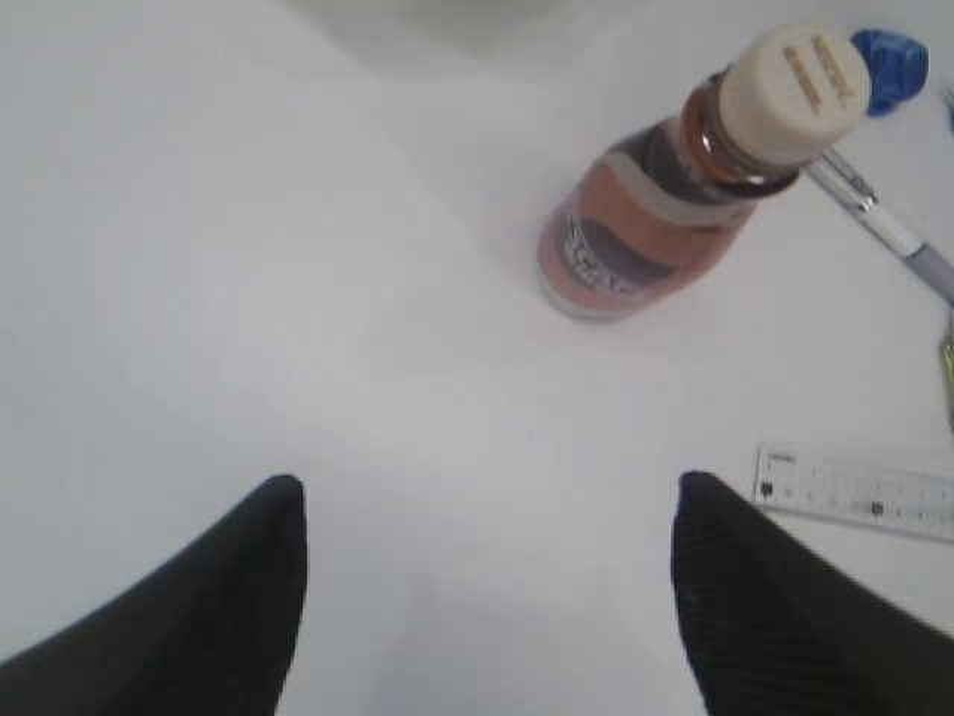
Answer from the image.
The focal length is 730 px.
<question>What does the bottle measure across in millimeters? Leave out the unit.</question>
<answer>39</answer>
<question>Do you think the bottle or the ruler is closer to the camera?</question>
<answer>bottle</answer>
